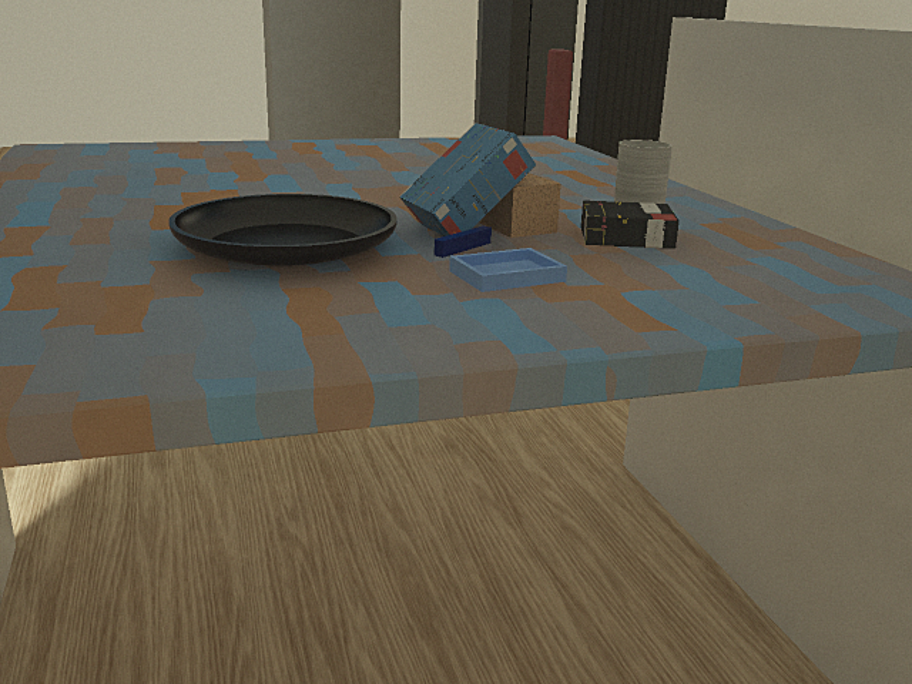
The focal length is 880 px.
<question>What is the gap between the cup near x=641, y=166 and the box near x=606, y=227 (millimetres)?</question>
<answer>about 8 millimetres</answer>
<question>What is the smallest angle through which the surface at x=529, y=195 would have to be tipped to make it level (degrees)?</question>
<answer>about 90°</answer>
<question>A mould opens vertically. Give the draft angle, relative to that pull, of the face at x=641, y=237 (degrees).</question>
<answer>about 0°</answer>
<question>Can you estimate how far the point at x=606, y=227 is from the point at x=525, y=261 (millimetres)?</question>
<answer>about 99 millimetres</answer>
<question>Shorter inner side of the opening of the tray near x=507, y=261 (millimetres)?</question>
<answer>about 46 millimetres</answer>
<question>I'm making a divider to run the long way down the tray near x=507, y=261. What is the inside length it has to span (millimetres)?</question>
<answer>about 63 millimetres</answer>
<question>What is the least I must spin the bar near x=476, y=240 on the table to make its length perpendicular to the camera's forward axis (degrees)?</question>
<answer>about 50°</answer>
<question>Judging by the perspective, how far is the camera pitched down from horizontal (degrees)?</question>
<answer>about 21°</answer>
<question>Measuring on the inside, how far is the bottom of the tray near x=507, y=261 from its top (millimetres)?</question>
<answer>about 8 millimetres</answer>
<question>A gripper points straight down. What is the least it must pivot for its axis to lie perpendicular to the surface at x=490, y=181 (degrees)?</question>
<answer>about 90°</answer>
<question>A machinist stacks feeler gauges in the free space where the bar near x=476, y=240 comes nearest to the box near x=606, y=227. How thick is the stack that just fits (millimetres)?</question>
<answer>about 80 millimetres</answer>
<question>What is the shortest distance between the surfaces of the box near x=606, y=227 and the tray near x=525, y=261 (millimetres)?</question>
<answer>about 77 millimetres</answer>
